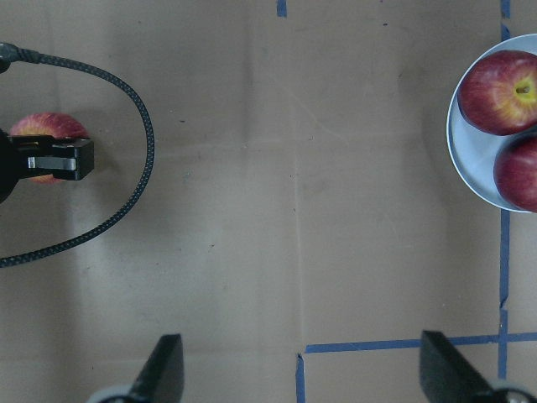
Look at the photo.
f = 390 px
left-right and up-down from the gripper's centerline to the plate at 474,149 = Right: 21cm, up: 8cm
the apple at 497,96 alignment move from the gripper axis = Right: 19cm, up: 13cm
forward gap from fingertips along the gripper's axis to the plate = 27cm
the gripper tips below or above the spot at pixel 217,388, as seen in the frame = Above
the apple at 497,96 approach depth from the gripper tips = 21cm
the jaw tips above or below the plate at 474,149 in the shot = Below
